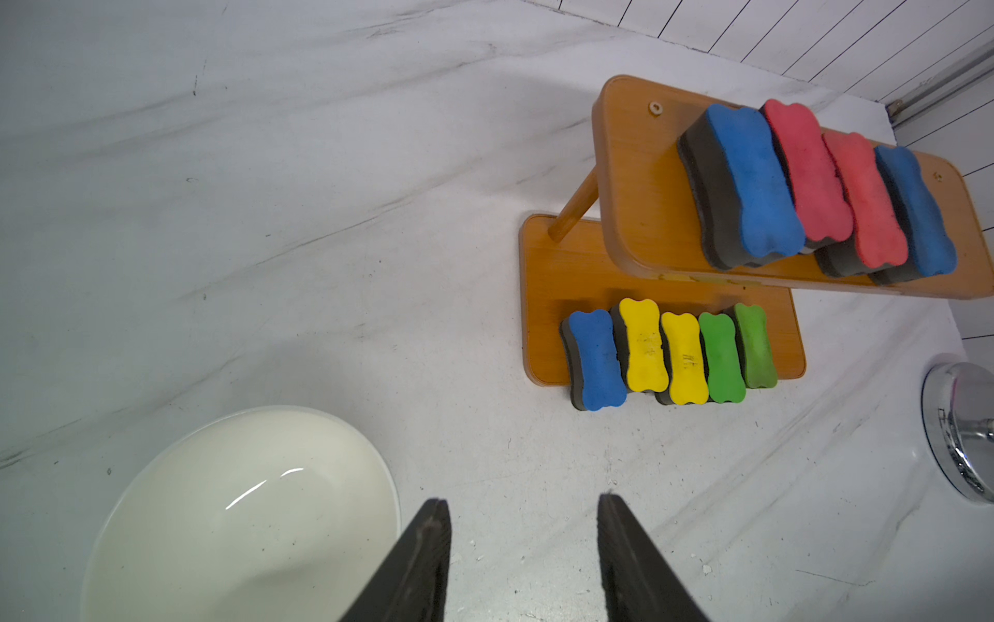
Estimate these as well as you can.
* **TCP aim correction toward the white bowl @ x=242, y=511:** left 16 centimeters, then down 10 centimeters
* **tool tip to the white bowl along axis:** 7 centimeters
